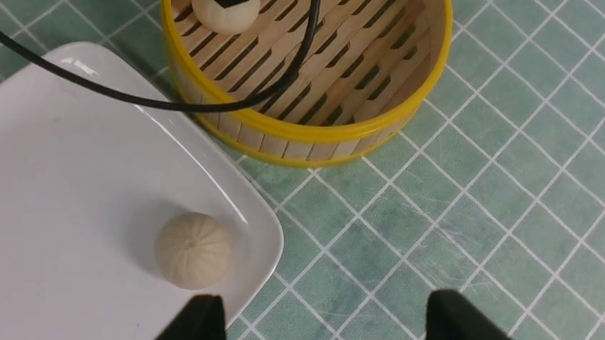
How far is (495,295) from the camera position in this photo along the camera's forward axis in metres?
0.50

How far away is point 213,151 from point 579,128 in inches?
12.65

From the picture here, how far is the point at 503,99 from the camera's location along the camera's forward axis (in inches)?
22.31

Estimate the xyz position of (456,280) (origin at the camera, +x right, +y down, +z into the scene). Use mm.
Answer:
(120, 86, 501)

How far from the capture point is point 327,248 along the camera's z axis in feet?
1.62

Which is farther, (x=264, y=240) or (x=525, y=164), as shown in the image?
(x=525, y=164)

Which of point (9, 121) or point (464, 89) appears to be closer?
point (9, 121)

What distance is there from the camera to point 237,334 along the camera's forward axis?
459 mm

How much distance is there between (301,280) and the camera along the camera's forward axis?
0.48 meters

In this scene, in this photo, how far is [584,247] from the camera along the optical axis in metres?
0.53

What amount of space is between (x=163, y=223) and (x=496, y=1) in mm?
367

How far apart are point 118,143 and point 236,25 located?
0.421 ft

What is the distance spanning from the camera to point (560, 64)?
59.0 centimetres

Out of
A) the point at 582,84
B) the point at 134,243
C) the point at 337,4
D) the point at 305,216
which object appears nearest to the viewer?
the point at 134,243

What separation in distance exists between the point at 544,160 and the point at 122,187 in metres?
0.35

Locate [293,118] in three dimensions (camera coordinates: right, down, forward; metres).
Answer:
(-0.007, -0.040, 0.497)

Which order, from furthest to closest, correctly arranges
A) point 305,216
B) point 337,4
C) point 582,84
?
point 582,84 > point 337,4 > point 305,216

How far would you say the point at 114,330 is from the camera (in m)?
0.44

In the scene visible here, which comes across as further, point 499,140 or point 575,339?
point 499,140

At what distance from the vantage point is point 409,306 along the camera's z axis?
487 millimetres

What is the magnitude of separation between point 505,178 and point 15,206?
15.07 inches

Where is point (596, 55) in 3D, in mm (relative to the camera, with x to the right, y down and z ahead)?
(271, -106, 600)

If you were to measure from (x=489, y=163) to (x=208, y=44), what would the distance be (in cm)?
25.1
